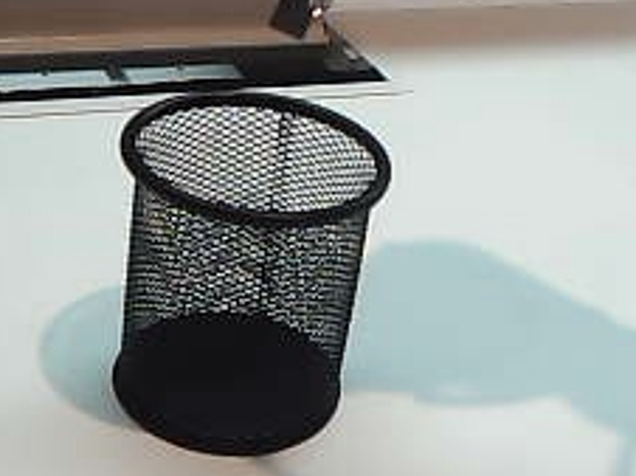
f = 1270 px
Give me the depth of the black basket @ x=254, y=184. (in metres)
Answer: The depth of the black basket @ x=254, y=184 is 0.47 m.
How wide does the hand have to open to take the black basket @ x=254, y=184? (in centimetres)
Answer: To fit around the black basket @ x=254, y=184, the fingers should spread 8 cm.
